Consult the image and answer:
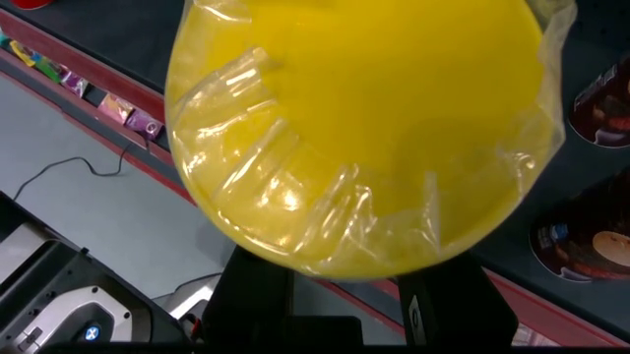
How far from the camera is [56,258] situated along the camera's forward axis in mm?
442

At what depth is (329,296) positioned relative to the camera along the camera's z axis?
1.123m

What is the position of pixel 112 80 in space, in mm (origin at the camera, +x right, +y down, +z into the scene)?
(-258, -128, 415)

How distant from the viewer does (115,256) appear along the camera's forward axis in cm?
129.9

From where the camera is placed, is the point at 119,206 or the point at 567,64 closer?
the point at 567,64

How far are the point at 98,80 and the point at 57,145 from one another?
54.88 inches

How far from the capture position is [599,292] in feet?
0.860

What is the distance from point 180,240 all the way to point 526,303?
1233 millimetres

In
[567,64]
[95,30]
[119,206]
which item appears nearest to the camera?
[567,64]

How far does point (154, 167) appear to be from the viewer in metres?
1.291

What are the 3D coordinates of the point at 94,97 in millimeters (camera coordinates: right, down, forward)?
(-637, -239, 942)

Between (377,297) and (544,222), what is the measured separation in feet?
2.784

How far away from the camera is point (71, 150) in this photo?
147.7 centimetres

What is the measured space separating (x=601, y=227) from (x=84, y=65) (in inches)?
22.60

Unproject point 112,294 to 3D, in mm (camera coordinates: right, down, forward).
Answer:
(-258, 149, 418)

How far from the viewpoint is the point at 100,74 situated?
42.3 centimetres

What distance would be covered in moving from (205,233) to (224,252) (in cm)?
11.3

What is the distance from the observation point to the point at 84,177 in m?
1.429

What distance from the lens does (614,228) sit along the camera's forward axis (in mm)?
195

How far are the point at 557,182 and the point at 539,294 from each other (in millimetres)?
104

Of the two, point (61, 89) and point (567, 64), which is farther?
point (61, 89)

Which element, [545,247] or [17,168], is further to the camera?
[17,168]

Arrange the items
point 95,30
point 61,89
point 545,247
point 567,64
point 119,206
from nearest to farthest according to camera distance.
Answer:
point 545,247
point 567,64
point 95,30
point 61,89
point 119,206
